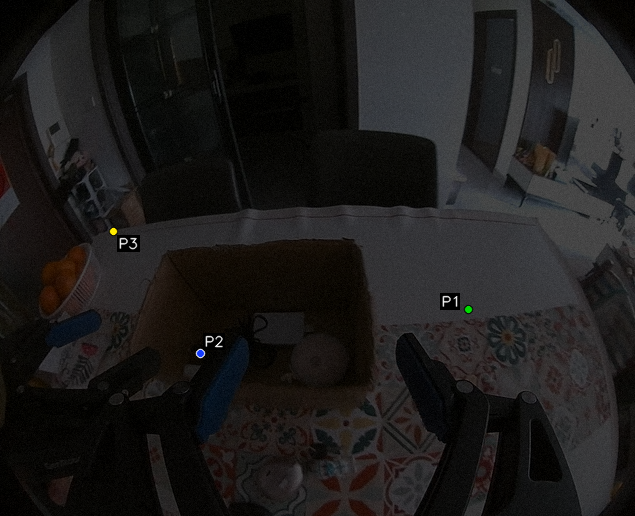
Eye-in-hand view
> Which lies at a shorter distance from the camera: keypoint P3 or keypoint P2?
Keypoint P2.
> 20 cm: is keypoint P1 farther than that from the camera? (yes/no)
Yes.
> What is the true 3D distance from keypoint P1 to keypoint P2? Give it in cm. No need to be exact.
43 cm.
